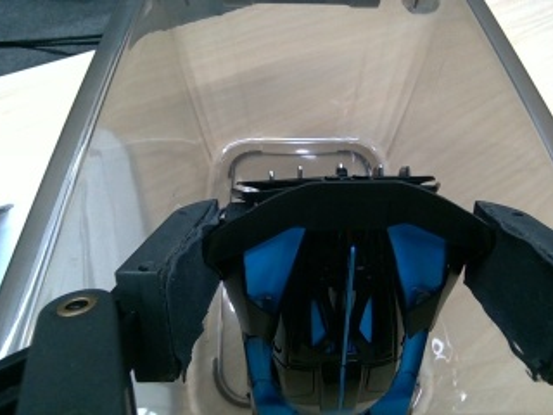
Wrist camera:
How far off is point <434, 92> from whoever took this picture? Use centimeters. -> roughly 20.8 centimetres
What's the distance from my viewpoint to point <495, 101>? Use centimeters. -> roughly 15.0 centimetres
How far does the camera sit from point <486, 239>? Use centimeters. -> roughly 8.1 centimetres
